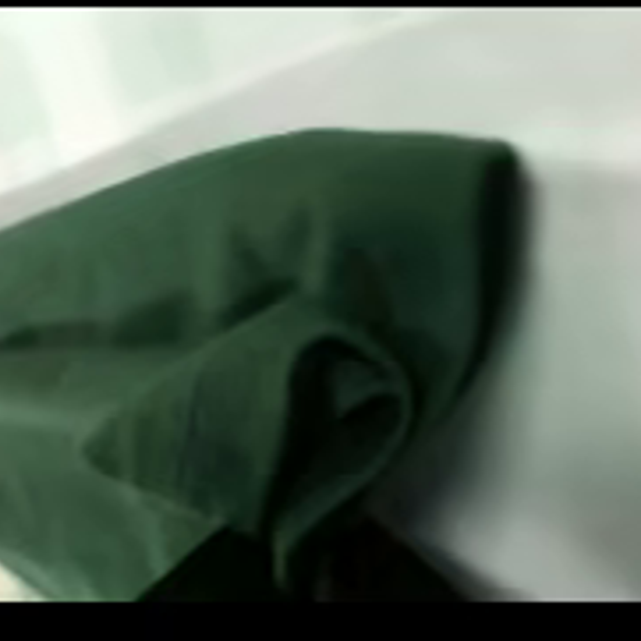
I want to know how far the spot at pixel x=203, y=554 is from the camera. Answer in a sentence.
The spot at pixel x=203, y=554 sits about 14.8 centimeters away.
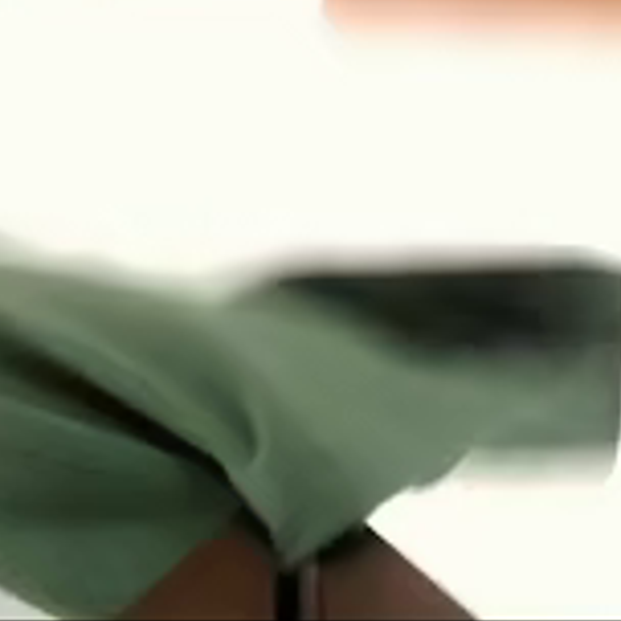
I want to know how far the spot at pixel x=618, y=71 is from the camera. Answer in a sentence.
The spot at pixel x=618, y=71 sits about 61.5 centimeters away.
